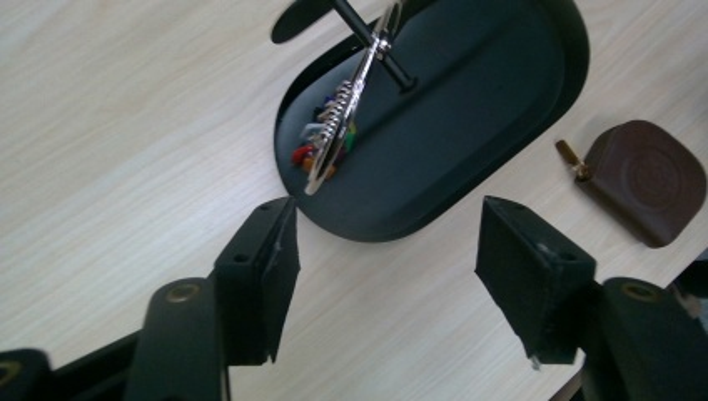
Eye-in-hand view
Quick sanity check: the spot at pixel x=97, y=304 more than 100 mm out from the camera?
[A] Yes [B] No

A

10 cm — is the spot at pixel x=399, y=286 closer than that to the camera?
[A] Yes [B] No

B

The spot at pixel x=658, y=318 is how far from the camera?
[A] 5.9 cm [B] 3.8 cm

A

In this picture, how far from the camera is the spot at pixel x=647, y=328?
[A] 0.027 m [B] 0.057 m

B

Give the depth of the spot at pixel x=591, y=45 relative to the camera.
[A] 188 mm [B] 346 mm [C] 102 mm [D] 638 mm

B

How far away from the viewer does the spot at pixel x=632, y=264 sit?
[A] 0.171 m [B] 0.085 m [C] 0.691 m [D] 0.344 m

D

